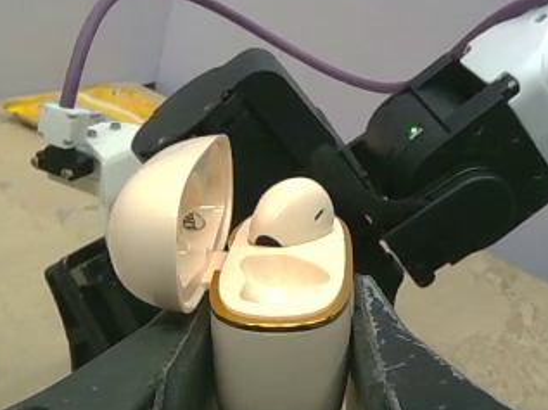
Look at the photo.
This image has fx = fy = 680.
> Can you tell how far the charging case at (282, 300) is from the camera?
Options: 19.9 centimeters | 2.9 centimeters | 10.5 centimeters | 5.5 centimeters
10.5 centimeters
> How wide is the small pale earbud at (293, 213) from the gripper's point of view?
1.5 centimeters
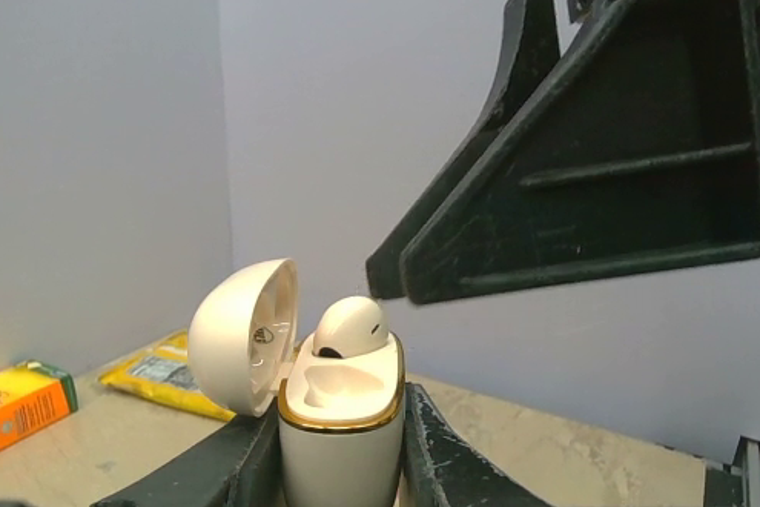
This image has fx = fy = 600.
> Can you tell how far the white charging case at (343, 406) is from the camera?
Options: 20.9 centimeters | 10.4 centimeters
10.4 centimeters
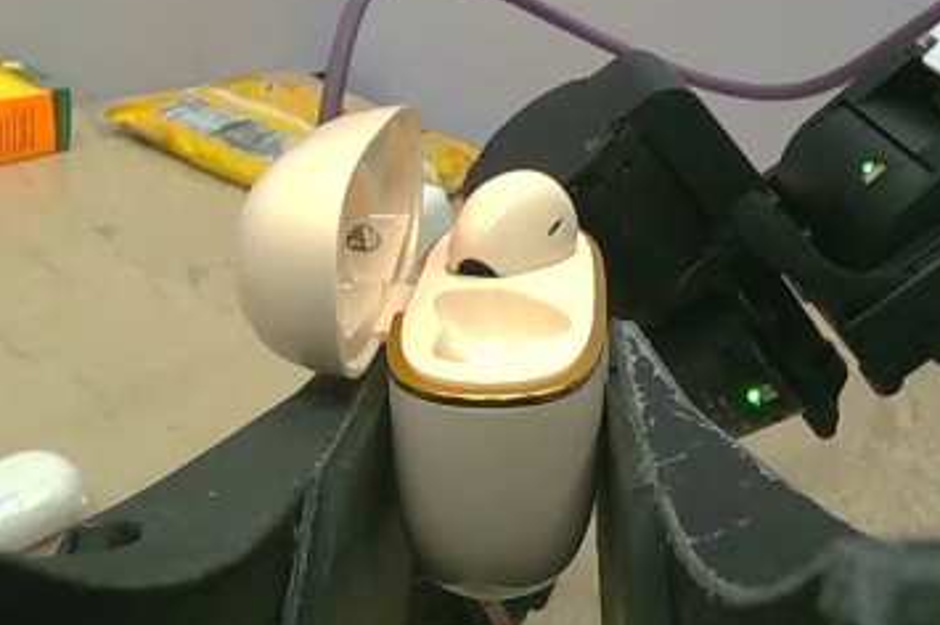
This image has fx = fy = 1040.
> Can you tell how far the charging case at (499, 358) is from the camera?
Options: 6.3 centimeters | 10.4 centimeters
10.4 centimeters
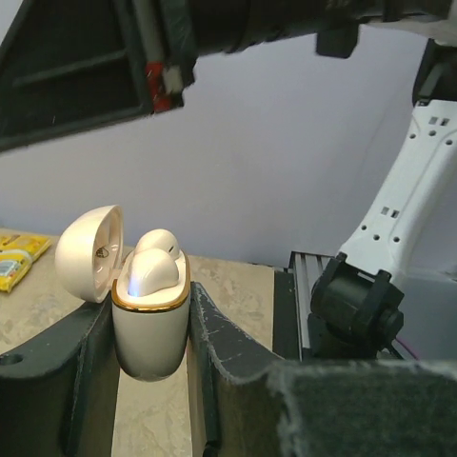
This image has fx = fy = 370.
> Can you tell how far the white charging case at (151, 323) is from the camera?
Options: 10.1 centimeters | 4.7 centimeters
10.1 centimeters
